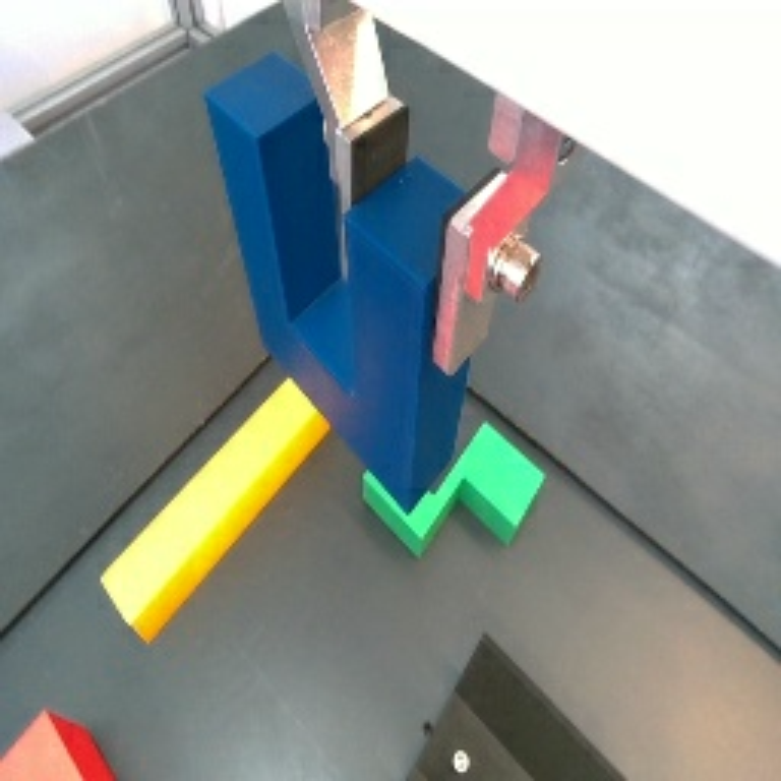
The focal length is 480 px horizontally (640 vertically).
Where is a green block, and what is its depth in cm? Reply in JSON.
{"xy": [492, 477], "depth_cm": 38.5}
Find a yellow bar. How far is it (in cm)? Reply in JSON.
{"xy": [169, 559], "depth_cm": 34.2}
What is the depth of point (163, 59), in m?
0.767
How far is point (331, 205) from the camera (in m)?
0.200
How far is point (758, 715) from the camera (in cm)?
33.7
